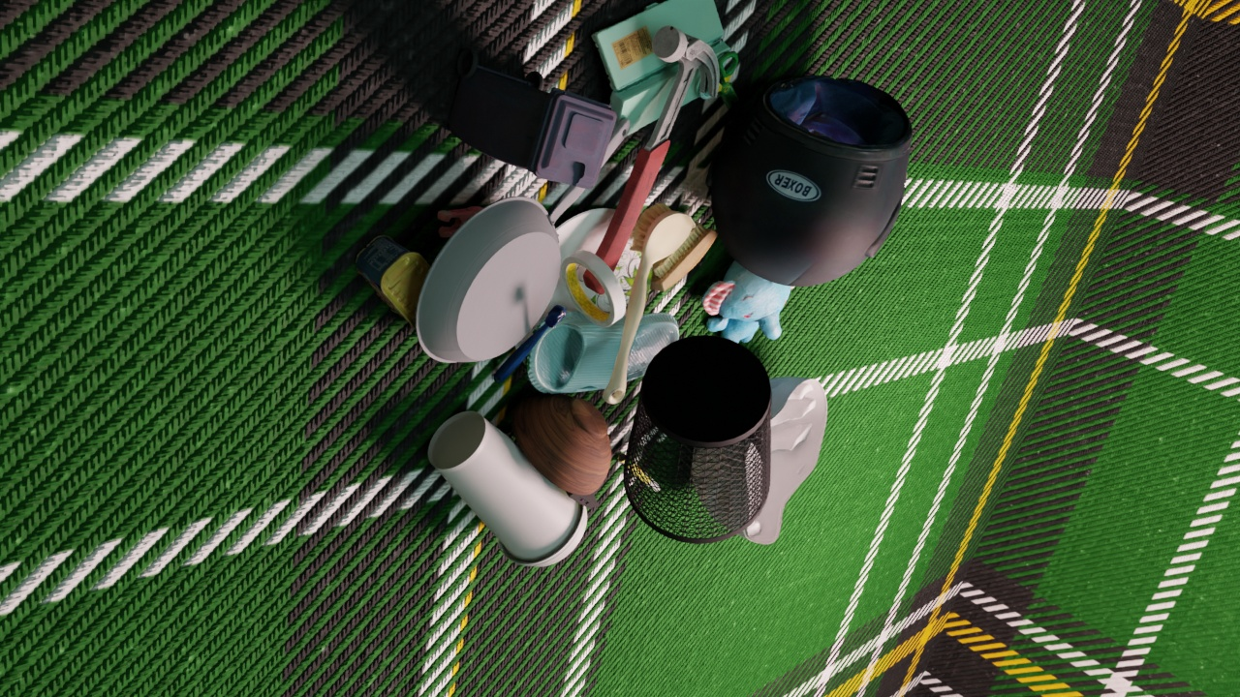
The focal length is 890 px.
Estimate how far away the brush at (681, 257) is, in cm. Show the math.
Edges: (712, 229), (652, 290)
Real size across the view ≈ 11.6 cm
Size in the image = √((712 - 652)² + (290 - 229)²) = 86 px
Distance from the camera = focal length · real size / size in the image = 890 · 11.6 / 86 = 120.0 cm
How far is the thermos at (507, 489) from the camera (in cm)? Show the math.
Edges: (437, 429), (570, 553)
Real size across the view ≈ 23.0 cm
Size in the image = √((570 - 437)² + (553 - 429)²) = 182 px
Distance from the camera = focal length · real size / size in the image = 890 · 23.0 / 182 = 112.5 cm
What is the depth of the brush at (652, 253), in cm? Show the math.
Edges: (678, 212), (602, 398)
Real size across the view ≈ 24.4 cm
Size in the image = √((678 - 602)² + (398 - 212)²) = 201 px
Distance from the camera = focal length · real size / size in the image = 890 · 24.4 / 201 = 108.0 cm
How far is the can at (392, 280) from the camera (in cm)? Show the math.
Edges: (355, 258), (414, 318)
Real size across the view ≈ 8.7 cm
Size in the image = √((414 - 355)² + (318 - 258)²) = 84 px
Distance from the camera = focal length · real size / size in the image = 890 · 8.7 / 84 = 92.2 cm
